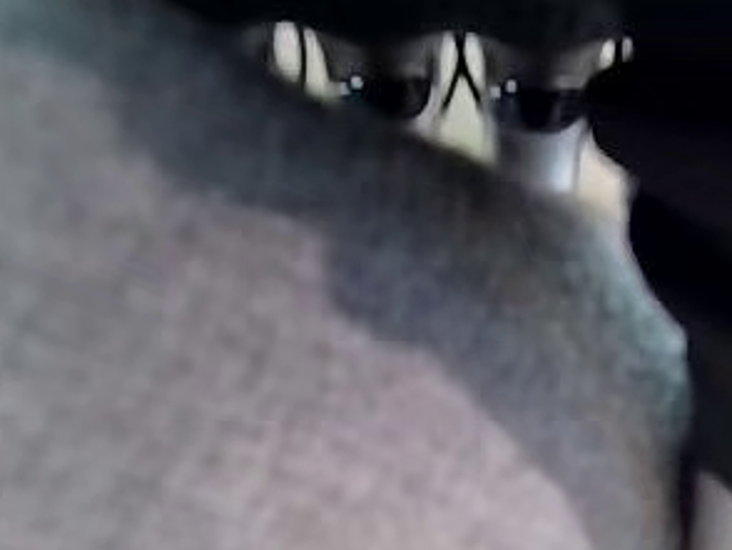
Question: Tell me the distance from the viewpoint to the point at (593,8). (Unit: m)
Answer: around 0.065 meters

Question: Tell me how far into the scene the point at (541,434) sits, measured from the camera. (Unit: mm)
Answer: around 76 millimeters

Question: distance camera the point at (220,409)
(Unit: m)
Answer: around 0.067 meters

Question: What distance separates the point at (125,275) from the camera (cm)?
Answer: around 6.9 centimeters

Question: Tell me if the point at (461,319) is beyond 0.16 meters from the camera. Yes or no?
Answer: no

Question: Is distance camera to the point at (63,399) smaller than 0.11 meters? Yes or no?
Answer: yes

